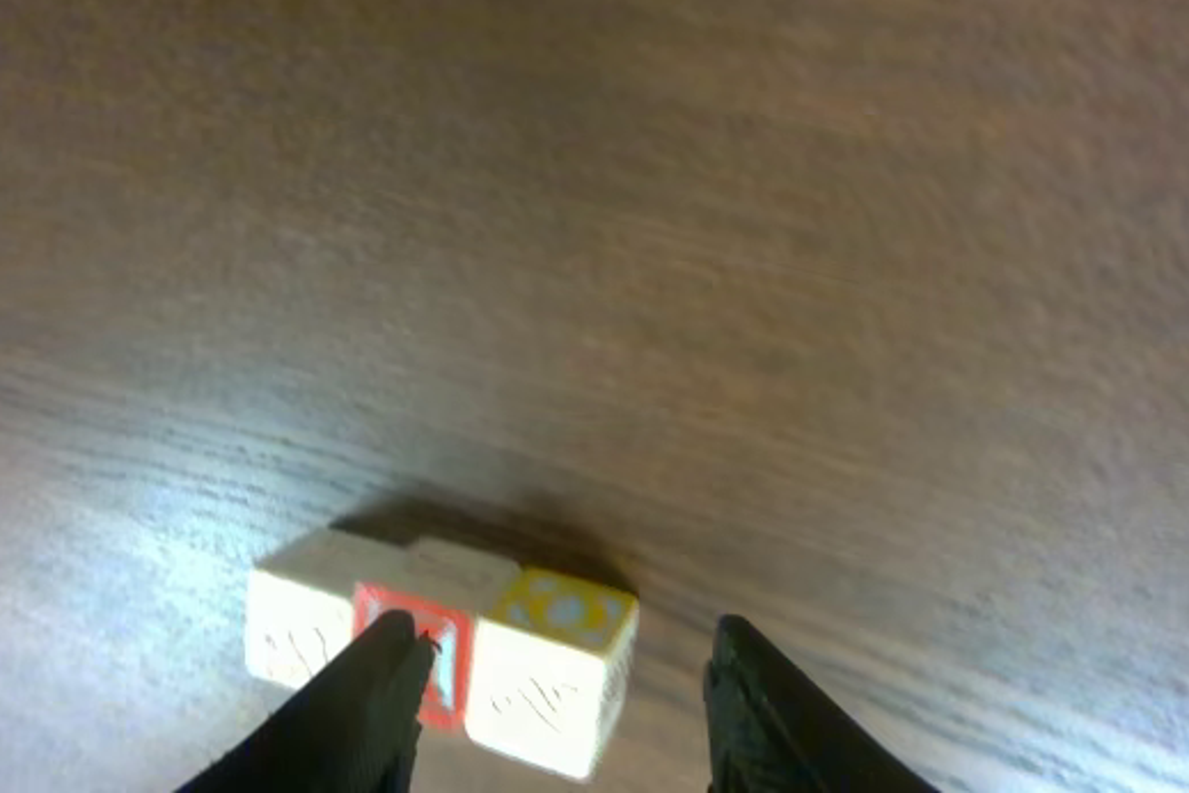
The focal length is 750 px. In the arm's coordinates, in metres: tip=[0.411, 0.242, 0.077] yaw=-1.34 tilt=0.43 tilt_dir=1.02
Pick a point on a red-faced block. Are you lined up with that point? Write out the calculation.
Red-faced block: pixel (457, 629)
Going straight down, the gripper lands at: (673, 483)
Gap right in the image ≈ -0.042 m
Gap up in the image ≈ -0.028 m
Image right, in the arm's axes = (cos(yaw), sin(yaw)) = (cos(-1.34), sin(-1.34)) = (0.229, -0.973)
Image up, in the arm's axes = (-sin(yaw), cos(yaw)) = (0.973, 0.229)
Move = gap right * image right + gap up * image up = -0.042 * (0.229, -0.973) + (-0.028) * (0.973, 0.229) = (-0.037, 0.034) m
Goal = tip + move = (0.411, 0.242) + (-0.037, 0.034) = (0.374, 0.276) m
Length of the move = sqrt((-0.037)^2 + 0.034^2) = 0.050 m
Lined up (within 0.02 m)? 0.050 >= 0.02, so no
